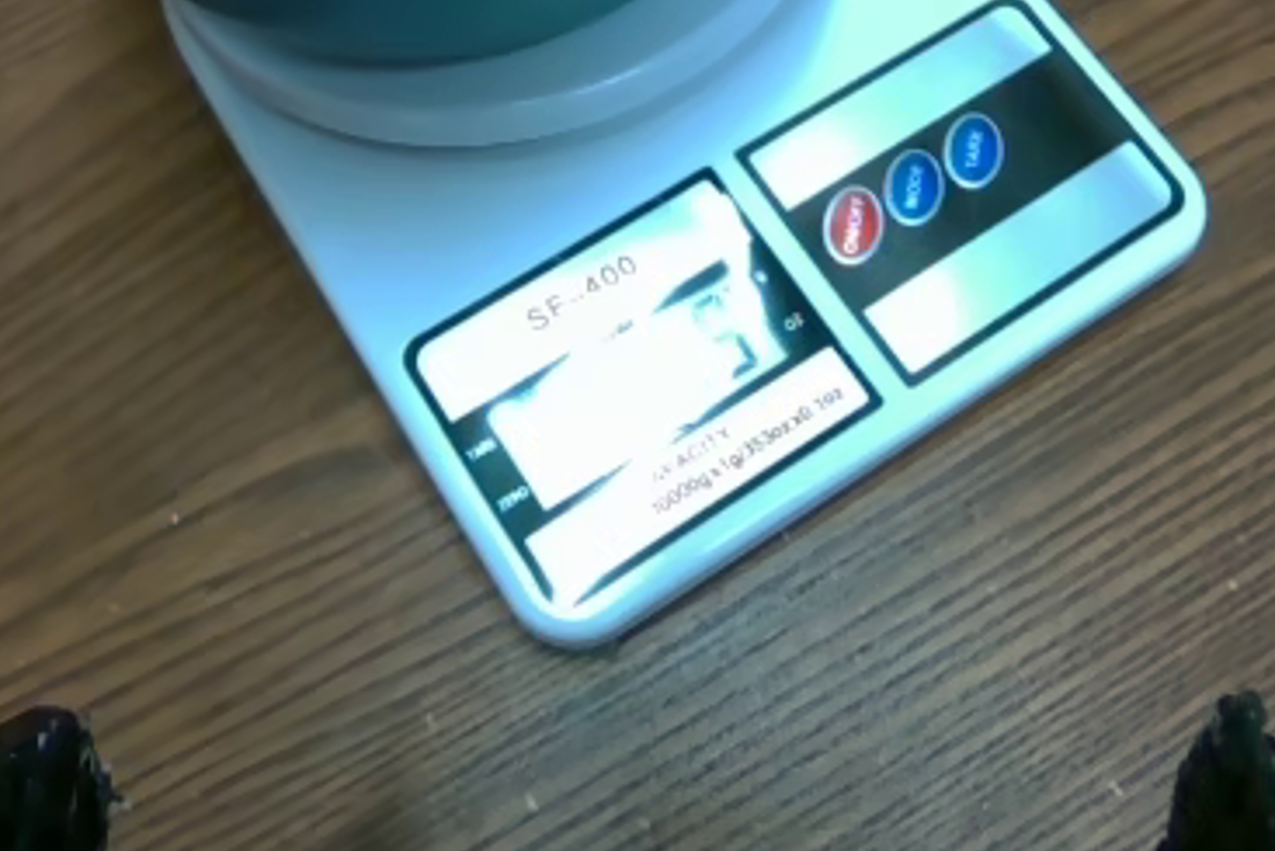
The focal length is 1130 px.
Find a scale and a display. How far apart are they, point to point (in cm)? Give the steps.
Scale: at (700, 237), depth ≈ 21.1 cm
Display: at (637, 380), depth ≈ 20.2 cm
Offset in the image plane ≈ 2.9 cm
Depth offset = 21.1 − 20.2 = 0.9 cm
Total distance = √(offset in the image plane² + depth offset²) = √(2.9² + 0.9²) = 3.0 cm
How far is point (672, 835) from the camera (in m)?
0.189
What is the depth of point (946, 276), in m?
0.209
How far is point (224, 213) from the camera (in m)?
0.243
